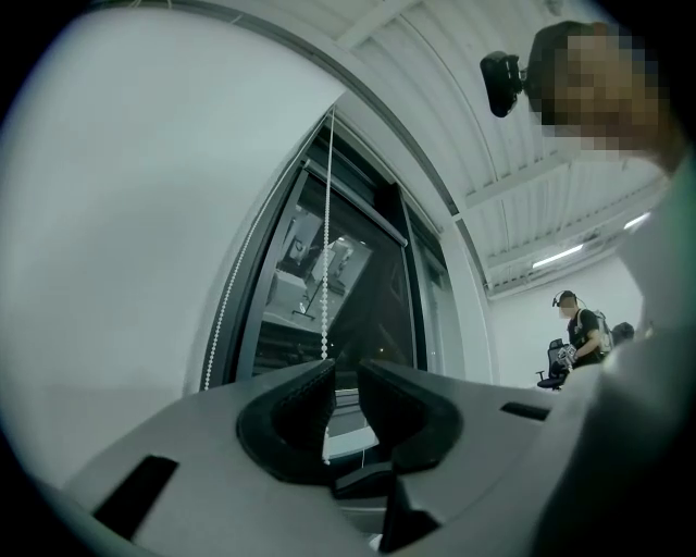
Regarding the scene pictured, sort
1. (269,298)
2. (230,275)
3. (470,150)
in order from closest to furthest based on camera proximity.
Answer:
1. (230,275)
2. (269,298)
3. (470,150)

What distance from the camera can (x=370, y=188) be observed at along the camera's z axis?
1127 mm

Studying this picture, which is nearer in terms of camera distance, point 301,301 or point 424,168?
point 301,301

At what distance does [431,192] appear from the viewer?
3.824 ft

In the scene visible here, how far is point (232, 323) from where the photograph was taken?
0.24 metres

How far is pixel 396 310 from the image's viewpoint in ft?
2.13

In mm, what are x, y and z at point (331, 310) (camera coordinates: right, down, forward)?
(-46, 88, 447)

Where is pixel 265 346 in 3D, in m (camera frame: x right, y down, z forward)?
(-0.169, 0.140, 0.303)

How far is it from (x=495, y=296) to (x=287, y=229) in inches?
164.83

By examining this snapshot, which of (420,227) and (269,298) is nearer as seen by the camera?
(269,298)

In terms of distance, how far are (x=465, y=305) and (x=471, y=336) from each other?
0.25 metres

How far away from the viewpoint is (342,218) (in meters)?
0.60

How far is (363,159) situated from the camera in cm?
96.3

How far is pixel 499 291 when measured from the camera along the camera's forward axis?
280.1cm

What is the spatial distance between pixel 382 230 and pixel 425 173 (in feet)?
2.72

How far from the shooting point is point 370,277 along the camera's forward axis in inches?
23.69

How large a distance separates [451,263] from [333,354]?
1.37 metres
